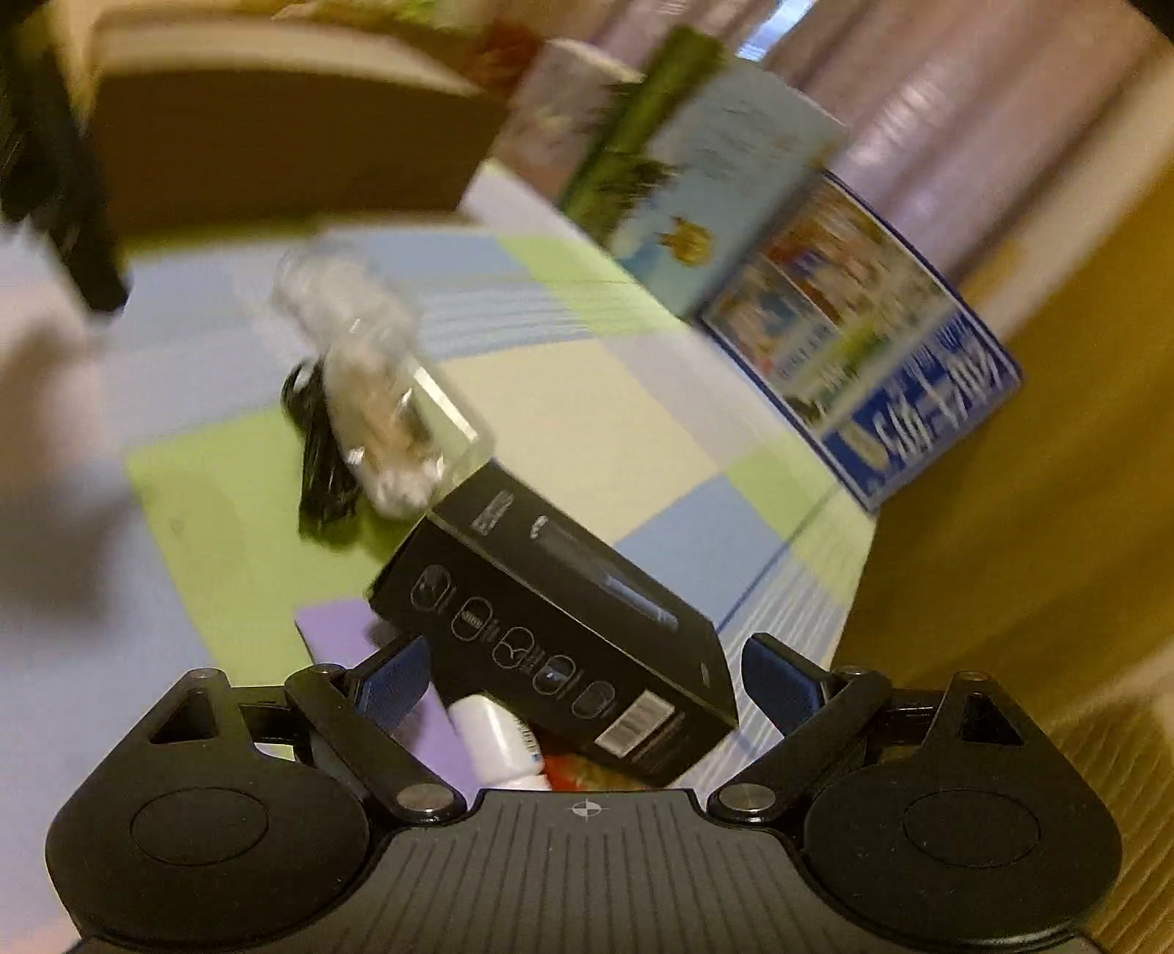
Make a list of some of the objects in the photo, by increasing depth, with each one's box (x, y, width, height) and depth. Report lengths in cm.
1. black box: [371, 462, 366, 324]; 14.5 cm
2. white bottle: [448, 695, 102, 95]; 15.7 cm
3. purple notebook: [295, 599, 186, 205]; 17.5 cm
4. black cable: [281, 360, 79, 175]; 19.7 cm
5. clear plastic bag: [274, 247, 219, 272]; 20.3 cm
6. white bottle: [273, 242, 146, 113]; 27.0 cm
7. light blue book: [608, 62, 236, 256]; 43.4 cm
8. green book: [558, 26, 171, 221]; 50.7 cm

